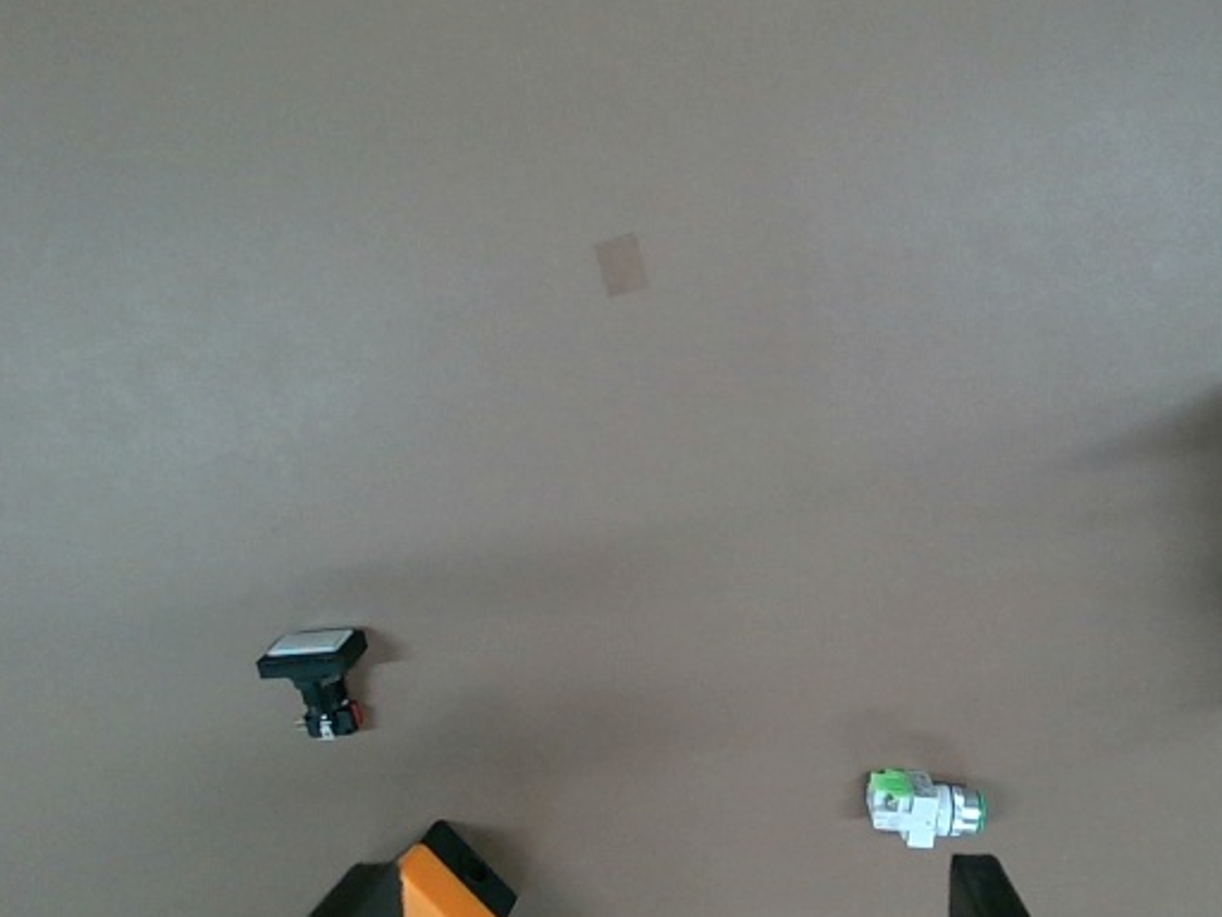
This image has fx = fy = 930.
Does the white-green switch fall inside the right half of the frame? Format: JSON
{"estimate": "yes"}
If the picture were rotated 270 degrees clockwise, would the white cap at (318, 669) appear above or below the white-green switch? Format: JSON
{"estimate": "below"}
